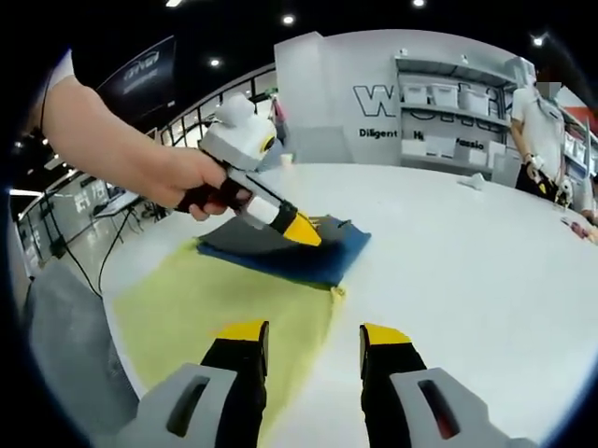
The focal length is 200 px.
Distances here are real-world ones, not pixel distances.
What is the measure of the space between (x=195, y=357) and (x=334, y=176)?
75.8 cm

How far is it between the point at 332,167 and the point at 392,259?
804 millimetres

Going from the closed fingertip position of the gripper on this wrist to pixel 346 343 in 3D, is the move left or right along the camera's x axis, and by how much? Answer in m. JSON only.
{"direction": "right", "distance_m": 0.024}

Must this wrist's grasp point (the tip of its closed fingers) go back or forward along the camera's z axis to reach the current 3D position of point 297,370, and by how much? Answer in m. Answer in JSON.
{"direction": "forward", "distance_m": 0.024}

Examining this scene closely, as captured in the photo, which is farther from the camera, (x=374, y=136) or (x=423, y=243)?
(x=374, y=136)

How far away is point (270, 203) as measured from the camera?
0.662 feet

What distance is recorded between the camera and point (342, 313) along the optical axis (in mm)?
209

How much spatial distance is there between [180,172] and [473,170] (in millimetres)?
2685

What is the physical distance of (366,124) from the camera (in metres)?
2.26

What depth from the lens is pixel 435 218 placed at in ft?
1.26

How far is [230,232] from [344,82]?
268.0cm

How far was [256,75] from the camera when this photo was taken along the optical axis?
111.52 inches

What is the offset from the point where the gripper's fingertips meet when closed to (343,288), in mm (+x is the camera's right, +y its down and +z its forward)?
(29, 12, 109)

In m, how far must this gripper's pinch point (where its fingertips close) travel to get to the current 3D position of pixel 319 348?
0.07

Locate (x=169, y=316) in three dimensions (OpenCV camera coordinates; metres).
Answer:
(-0.198, 0.115, 0.208)

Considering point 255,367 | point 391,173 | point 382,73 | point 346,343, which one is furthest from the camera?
point 382,73

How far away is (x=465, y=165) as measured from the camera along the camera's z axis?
1503 mm

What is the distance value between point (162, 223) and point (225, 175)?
566mm

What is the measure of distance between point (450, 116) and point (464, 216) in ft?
7.71

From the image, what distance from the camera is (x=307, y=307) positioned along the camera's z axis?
0.22m

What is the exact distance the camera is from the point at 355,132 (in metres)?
2.37

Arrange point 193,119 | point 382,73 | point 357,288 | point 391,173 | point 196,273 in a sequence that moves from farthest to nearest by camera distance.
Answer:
point 193,119 → point 382,73 → point 391,173 → point 196,273 → point 357,288

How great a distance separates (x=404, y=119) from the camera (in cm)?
199.5

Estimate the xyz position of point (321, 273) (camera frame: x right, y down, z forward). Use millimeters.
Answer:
(15, 51, 261)

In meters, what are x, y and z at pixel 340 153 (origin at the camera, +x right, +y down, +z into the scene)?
(0.219, -0.601, 1.370)

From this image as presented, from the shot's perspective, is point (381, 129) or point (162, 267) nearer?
point (162, 267)
